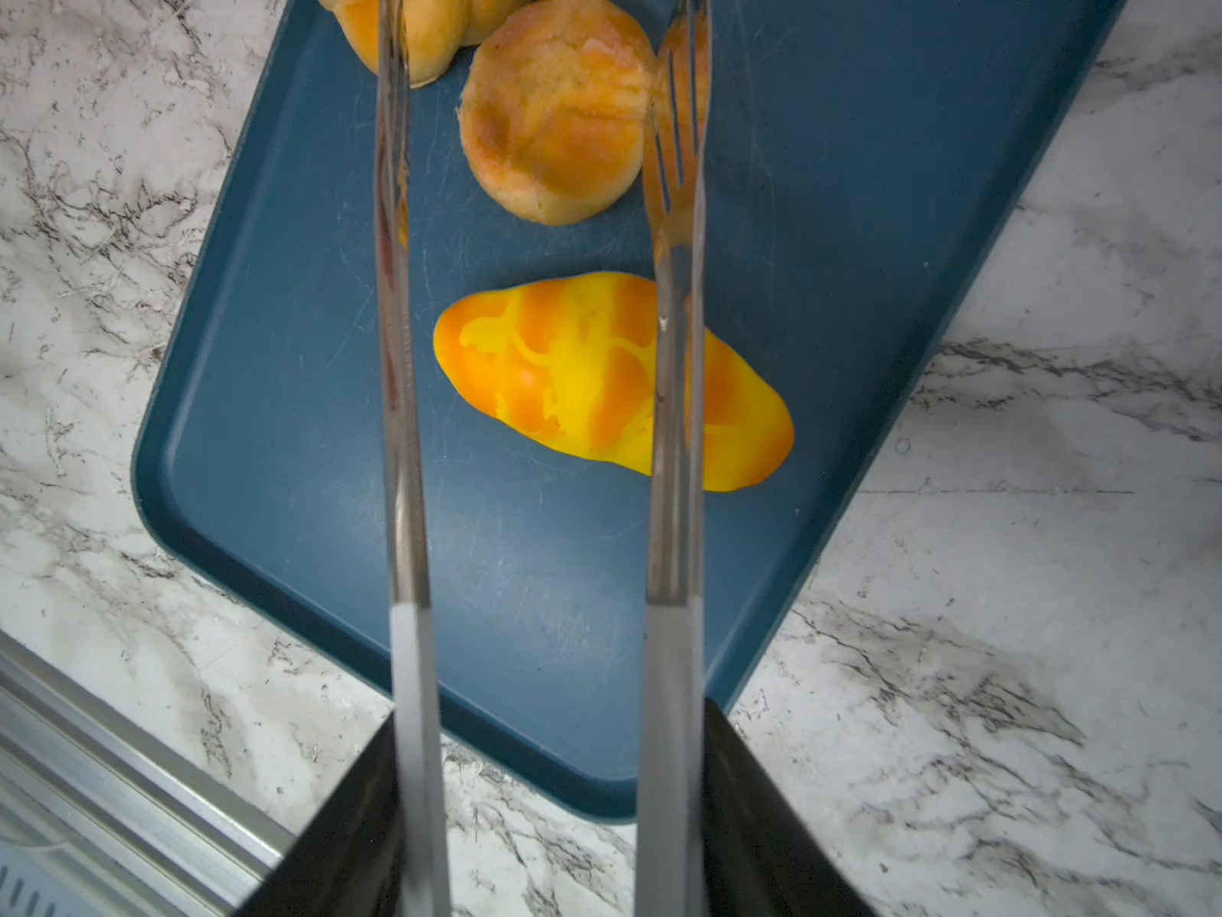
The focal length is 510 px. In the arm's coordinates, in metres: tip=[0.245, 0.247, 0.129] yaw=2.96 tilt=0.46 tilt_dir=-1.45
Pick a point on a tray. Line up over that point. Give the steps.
Tray: pixel (887, 109)
Spot straight below the gripper: (594, 572)
Error right in the picture: about 0.102 m
Error up in the picture: about 0.159 m
Picture right, in the arm's axes = (cos(yaw), sin(yaw)) = (cos(2.96), sin(2.96)) = (-0.984, 0.181)
Picture up, in the arm's axes = (-sin(yaw), cos(yaw)) = (-0.181, -0.984)
Move = error right * picture right + error up * picture up = 0.102 * (-0.984, 0.181) + 0.159 * (-0.181, -0.984) = (-0.129, -0.138) m
Goal = tip + move = (0.245, 0.247) + (-0.129, -0.138) = (0.116, 0.109) m
Distance to move = sqrt((-0.129)^2 + (-0.138)^2) = 0.189 m
Lined up already (within 0.02 m)? 0.189 >= 0.02, so no
